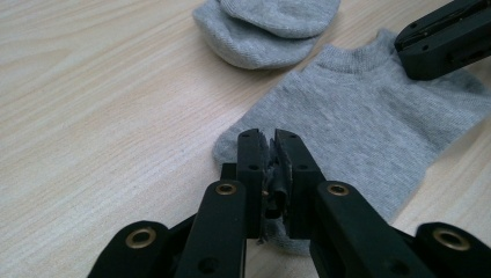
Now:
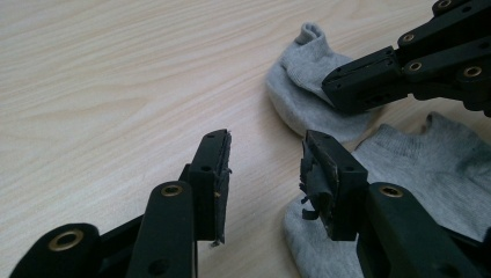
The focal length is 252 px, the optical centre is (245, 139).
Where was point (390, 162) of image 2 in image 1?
[336, 85]
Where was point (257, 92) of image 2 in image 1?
[192, 31]
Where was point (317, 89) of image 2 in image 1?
[254, 17]
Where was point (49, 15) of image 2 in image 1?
out of view
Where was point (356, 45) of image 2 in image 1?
out of view
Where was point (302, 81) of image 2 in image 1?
[235, 10]
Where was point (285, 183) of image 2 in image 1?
[220, 117]
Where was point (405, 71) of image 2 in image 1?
moved
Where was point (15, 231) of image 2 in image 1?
out of view
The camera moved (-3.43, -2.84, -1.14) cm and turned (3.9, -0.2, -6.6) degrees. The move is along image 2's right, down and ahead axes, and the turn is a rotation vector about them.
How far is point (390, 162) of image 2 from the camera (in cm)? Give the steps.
Same point in image 1: (336, 85)
Lens distortion: small
Without the rotation = (336, 85) rotated by (-3.9, 0.2, 6.6) degrees = (341, 113)
Disparity in x = 341 − 390 = -49 px
Pixels from centre = 341 − 245 = 96 px
Depth = (focal length × move right − pixels from centre × move ahead) ÷ disparity = (252 × (-3.43) − 96 × (-1.14)) ÷ (-49) = (-864.36 − (-109.44)) ÷ (-49) = -754.92 ÷ (-49) = 15.4 cm
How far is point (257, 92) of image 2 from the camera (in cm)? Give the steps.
Same point in image 1: (192, 31)
Lens distortion: small
Without the rotation = (192, 31) rotated by (-3.9, 0.2, 6.6) degrees = (206, 46)
Disparity in x = 206 − 257 = -51 px
Pixels from centre = 206 − 245 = -39 px
Depth = (focal length × move right − pixels from centre × move ahead) ÷ disparity = (252 × (-3.43) − (-39) × (-1.14)) ÷ (-51) = (-864.36 − 44.46) ÷ (-51) = -908.82 ÷ (-51) = 17.8 cm
